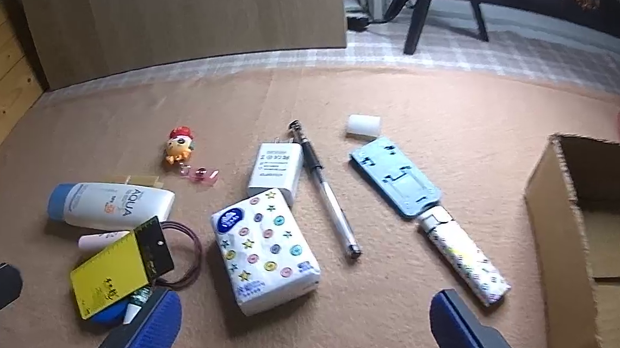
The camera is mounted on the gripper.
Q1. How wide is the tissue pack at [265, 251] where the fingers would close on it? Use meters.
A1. Close to 0.054 m.

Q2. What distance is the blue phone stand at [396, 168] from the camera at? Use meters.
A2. Approximately 0.263 m.

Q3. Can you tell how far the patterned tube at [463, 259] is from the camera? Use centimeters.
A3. That's 20.5 cm.

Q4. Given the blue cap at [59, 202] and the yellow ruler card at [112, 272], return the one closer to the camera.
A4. That would be the yellow ruler card.

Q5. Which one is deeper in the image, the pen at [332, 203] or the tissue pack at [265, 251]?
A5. The more distant is the pen.

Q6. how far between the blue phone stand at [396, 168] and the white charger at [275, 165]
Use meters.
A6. About 0.097 m apart.

